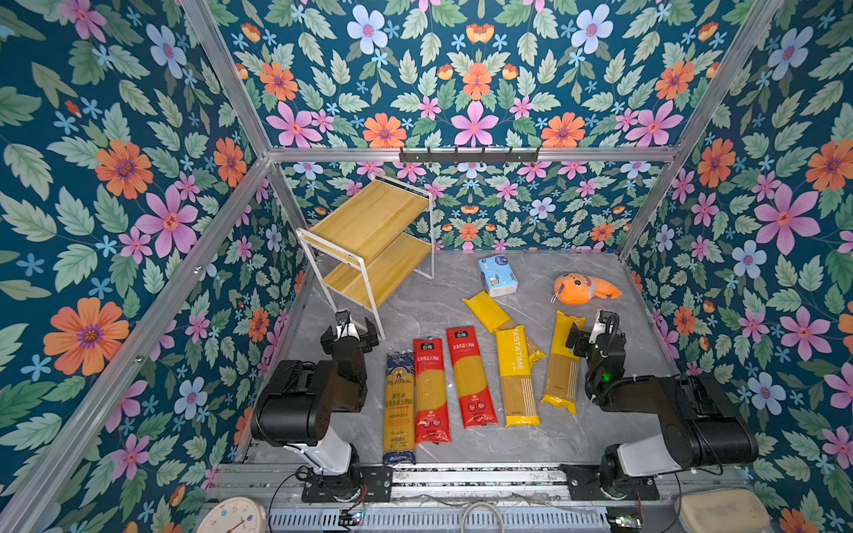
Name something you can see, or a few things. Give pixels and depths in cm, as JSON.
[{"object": "yellow Pastatime spaghetti pack", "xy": [513, 343], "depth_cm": 94.6}, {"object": "blue gold spaghetti pack", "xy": [400, 417], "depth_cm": 83.5}, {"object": "yellow spaghetti pack", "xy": [495, 318], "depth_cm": 102.7}, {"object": "aluminium base rail", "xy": [281, 494], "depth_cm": 75.0}, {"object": "yellow spaghetti pack", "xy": [562, 383], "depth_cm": 88.9}, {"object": "white frame wooden shelf rack", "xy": [380, 235], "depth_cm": 81.5}]
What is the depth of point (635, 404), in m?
0.586
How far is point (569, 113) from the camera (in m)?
0.870
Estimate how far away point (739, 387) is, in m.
0.784
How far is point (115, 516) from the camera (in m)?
0.545
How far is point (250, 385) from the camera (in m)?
0.920
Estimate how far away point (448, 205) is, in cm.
111.3
